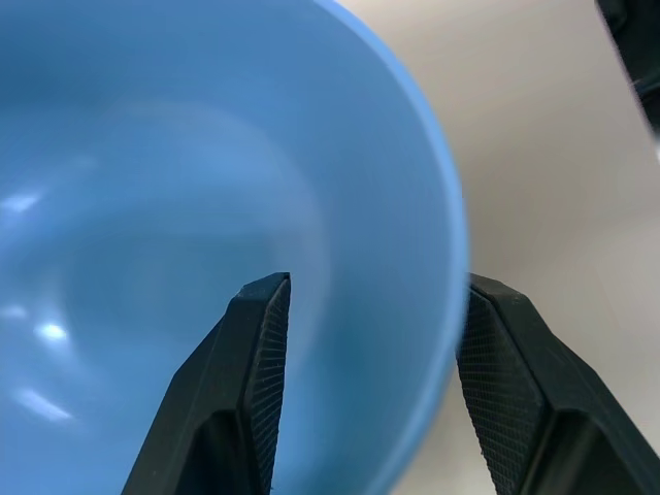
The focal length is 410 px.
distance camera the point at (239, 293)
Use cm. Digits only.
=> 8
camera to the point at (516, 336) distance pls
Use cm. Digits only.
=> 7
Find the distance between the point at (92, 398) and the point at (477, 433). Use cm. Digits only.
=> 10
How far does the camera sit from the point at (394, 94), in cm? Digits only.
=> 7
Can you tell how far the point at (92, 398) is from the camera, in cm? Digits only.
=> 12
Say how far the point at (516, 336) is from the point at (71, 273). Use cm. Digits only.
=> 12
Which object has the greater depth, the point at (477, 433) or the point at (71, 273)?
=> point at (71, 273)
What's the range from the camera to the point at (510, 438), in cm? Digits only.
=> 7
